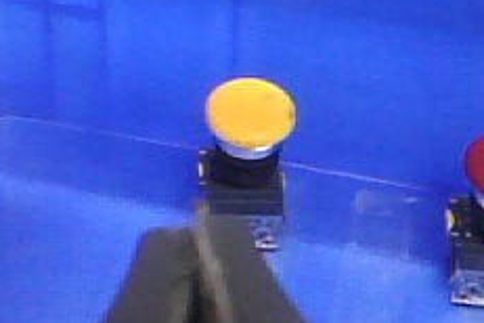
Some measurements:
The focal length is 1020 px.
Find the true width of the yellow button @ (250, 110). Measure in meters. Around 0.036 m, I'd say.
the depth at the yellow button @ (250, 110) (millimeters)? Roughly 415 mm.
